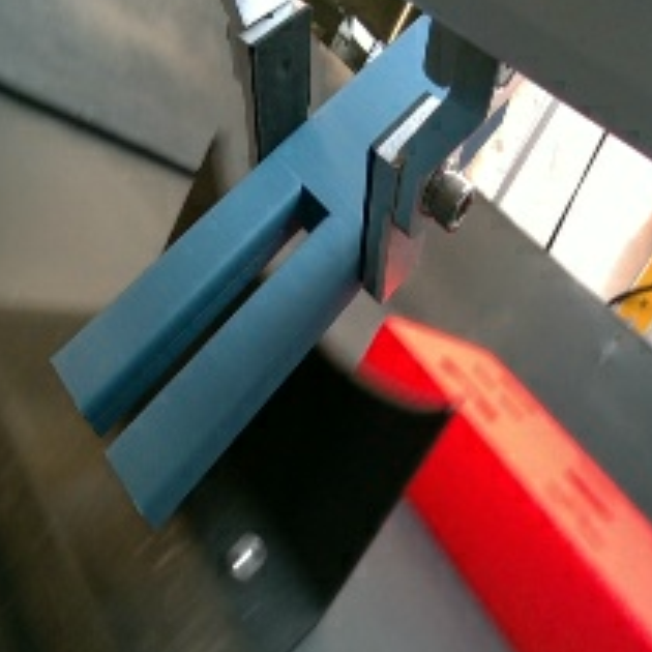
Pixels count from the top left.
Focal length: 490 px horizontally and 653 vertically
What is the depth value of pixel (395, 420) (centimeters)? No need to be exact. about 15 cm
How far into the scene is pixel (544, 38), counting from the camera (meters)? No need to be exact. about 0.06 m
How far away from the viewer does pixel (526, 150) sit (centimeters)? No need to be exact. about 66 cm
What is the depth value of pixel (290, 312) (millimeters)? about 124 mm
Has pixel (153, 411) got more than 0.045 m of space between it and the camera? yep
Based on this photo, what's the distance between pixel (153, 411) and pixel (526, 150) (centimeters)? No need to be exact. about 66 cm
